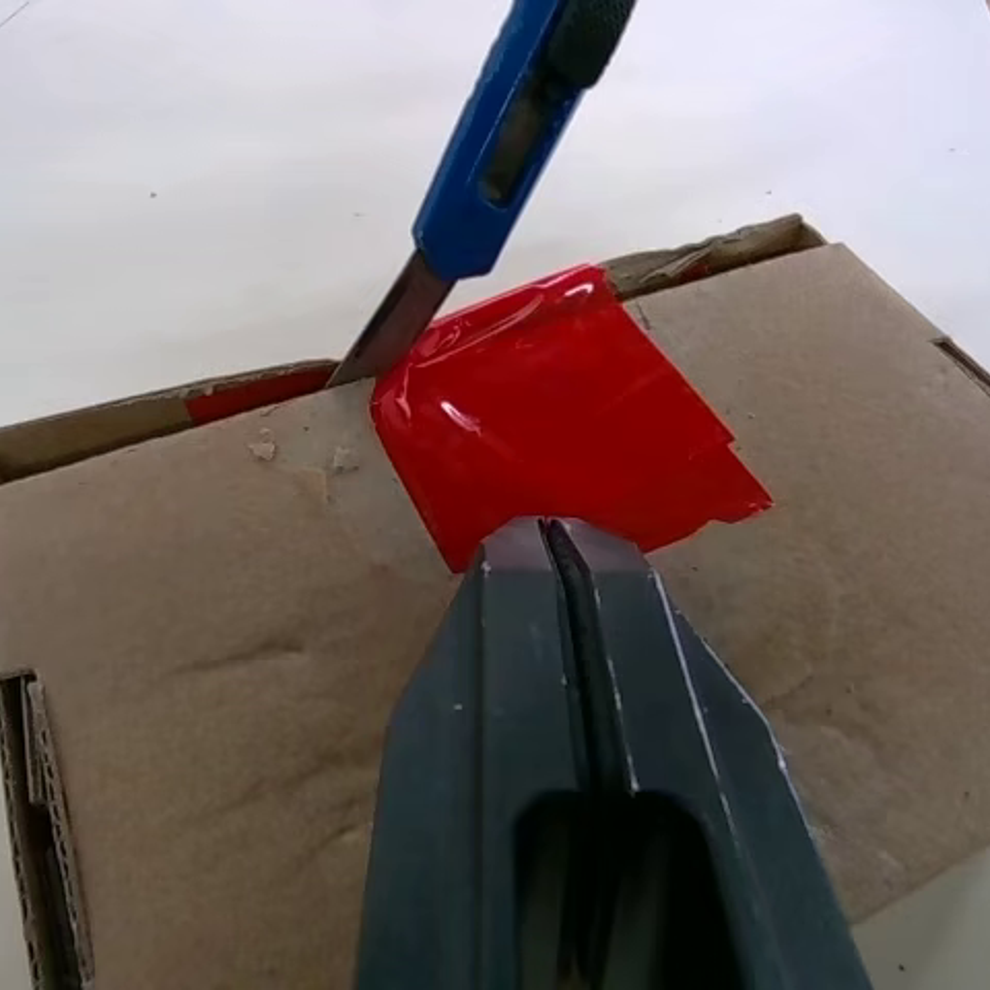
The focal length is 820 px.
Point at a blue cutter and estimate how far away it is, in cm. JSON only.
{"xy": [553, 50], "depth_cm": 9.1}
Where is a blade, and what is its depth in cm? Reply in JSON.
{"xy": [415, 298], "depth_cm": 11.2}
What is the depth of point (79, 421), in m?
0.119
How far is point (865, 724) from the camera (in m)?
0.094
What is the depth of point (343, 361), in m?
0.121
